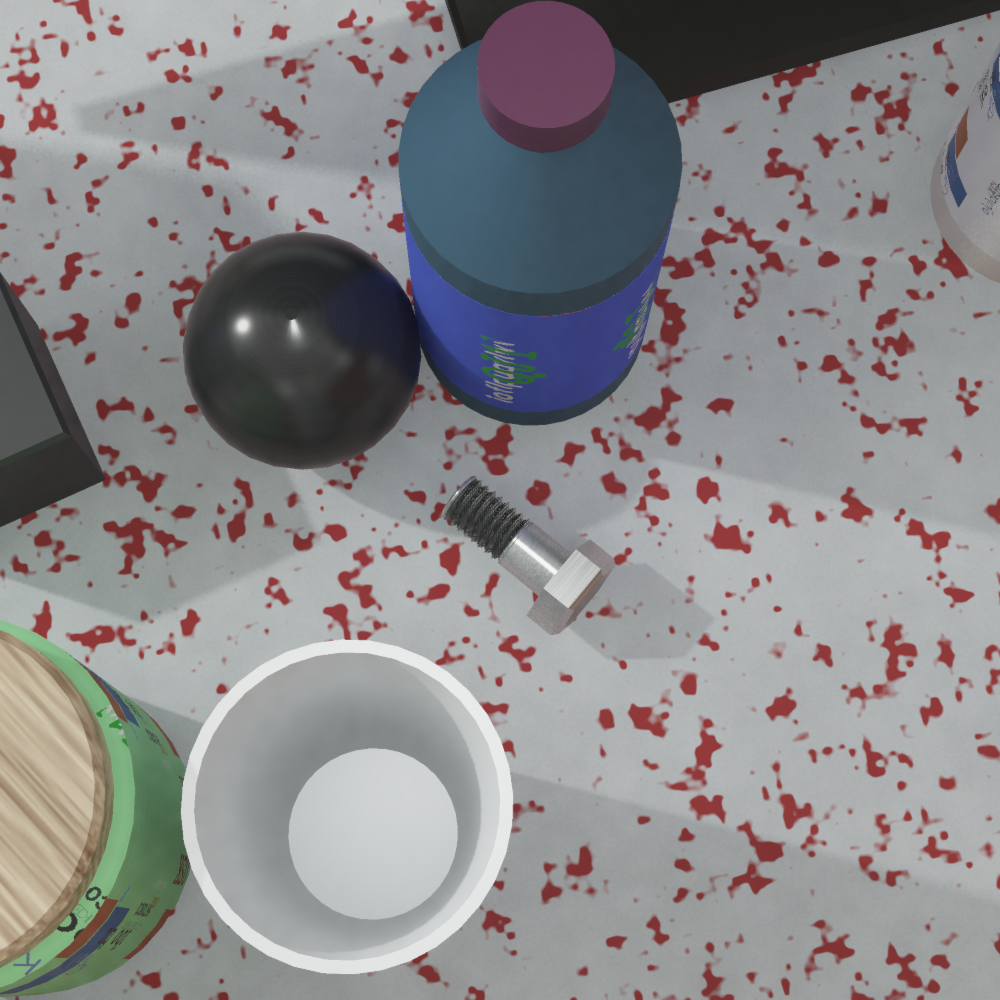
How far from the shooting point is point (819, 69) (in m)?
0.621

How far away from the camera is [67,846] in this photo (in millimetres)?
443

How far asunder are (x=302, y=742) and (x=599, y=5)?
24.5 centimetres

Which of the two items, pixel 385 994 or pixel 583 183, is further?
pixel 385 994

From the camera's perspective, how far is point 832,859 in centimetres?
56.6

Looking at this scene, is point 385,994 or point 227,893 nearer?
point 227,893

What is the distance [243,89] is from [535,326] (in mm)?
168

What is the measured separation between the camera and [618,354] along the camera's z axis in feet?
1.826

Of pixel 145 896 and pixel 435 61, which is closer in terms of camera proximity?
pixel 145 896

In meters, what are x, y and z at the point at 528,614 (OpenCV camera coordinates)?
(0.008, 0.032, 0.568)

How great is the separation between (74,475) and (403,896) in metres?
0.152

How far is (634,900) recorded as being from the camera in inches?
22.19

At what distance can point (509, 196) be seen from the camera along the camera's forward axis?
460 millimetres

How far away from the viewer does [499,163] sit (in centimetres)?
45.5

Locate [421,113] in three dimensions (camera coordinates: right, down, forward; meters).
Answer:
(-0.019, -0.093, 0.481)

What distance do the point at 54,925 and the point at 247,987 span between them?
0.398ft

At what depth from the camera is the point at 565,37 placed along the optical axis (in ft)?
1.432
